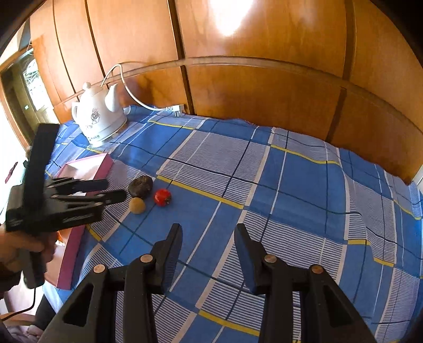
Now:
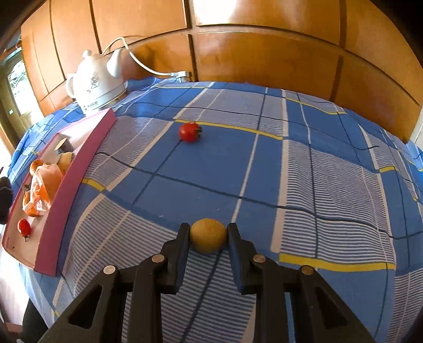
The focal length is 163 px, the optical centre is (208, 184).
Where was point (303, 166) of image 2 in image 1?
hidden
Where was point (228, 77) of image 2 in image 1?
[221, 111]
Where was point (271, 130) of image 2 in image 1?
[235, 197]
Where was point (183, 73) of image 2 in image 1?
[177, 107]
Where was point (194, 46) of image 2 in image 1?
[188, 77]
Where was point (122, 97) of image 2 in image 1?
[122, 128]
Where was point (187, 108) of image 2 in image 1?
[170, 161]
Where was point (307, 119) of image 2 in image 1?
[282, 178]
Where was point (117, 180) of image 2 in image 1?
[110, 232]
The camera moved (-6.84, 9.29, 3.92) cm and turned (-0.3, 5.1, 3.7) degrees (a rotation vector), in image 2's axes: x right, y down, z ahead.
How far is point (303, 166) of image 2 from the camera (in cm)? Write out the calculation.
In image 1: hidden, so can't triangulate
Estimated depth ≈ 16.5 cm
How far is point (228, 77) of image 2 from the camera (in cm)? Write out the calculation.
In image 1: (221, 111)
Lens distortion: too large to triangulate
Estimated depth ≈ 36.9 cm
